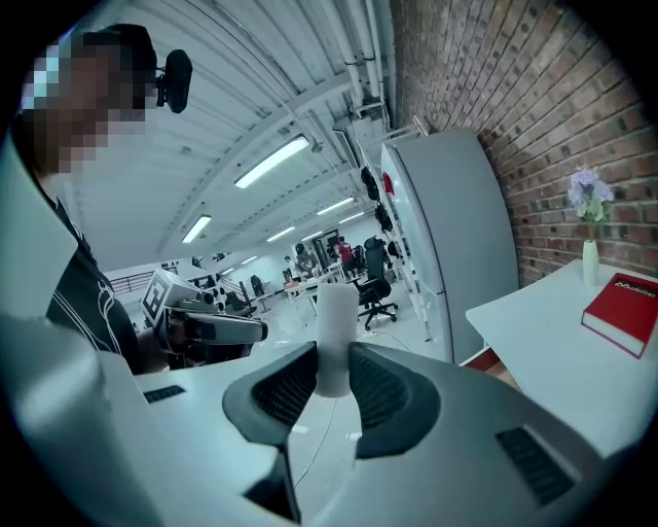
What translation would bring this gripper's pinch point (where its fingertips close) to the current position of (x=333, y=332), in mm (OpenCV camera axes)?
(9, -2, 5)

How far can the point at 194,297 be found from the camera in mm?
179

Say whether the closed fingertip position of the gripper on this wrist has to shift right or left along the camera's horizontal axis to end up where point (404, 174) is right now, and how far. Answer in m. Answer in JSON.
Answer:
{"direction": "right", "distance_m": 0.395}

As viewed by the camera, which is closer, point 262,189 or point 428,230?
point 428,230

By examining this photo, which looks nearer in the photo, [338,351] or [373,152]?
[338,351]

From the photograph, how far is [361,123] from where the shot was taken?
1.67 m

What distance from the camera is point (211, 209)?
270.1cm

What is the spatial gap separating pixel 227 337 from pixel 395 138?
178.9 cm

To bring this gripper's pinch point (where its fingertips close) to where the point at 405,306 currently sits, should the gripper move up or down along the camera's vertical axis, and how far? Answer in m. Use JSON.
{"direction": "down", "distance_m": 0.587}

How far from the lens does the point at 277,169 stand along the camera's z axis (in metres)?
2.54

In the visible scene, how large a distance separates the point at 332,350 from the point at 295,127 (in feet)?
8.74

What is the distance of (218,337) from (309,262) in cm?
291.5

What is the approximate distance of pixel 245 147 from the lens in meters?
1.61

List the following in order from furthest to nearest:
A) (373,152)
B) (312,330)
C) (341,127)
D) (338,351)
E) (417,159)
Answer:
(312,330) > (341,127) > (373,152) > (417,159) > (338,351)

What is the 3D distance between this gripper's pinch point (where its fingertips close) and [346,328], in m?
0.02

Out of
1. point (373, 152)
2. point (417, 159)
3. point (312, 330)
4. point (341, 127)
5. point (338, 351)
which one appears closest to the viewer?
point (338, 351)

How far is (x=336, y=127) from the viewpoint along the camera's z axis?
1.80m

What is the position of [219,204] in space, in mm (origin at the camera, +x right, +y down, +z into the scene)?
(-2315, -1256, 2709)

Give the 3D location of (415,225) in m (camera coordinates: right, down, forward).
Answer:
(0.465, -0.213, 0.780)

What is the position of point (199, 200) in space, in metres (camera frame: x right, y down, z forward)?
(-2.264, -1.116, 2.106)

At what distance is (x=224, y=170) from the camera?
180.1 centimetres

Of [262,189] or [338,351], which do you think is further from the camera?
[262,189]

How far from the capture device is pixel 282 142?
1961 millimetres

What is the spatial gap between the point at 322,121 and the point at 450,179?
215.1cm

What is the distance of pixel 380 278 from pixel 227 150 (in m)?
2.82

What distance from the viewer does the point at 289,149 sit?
1713 mm

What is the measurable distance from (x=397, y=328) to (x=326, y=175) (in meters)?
3.30
